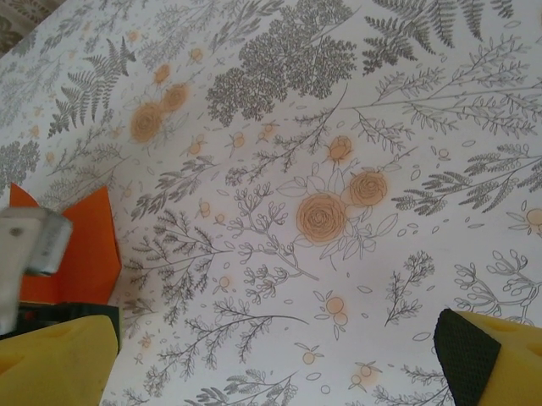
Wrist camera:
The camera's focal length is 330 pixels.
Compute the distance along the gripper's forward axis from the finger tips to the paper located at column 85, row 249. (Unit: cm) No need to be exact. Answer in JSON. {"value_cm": 23}
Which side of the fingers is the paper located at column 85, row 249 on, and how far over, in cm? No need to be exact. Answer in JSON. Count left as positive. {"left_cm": 20}
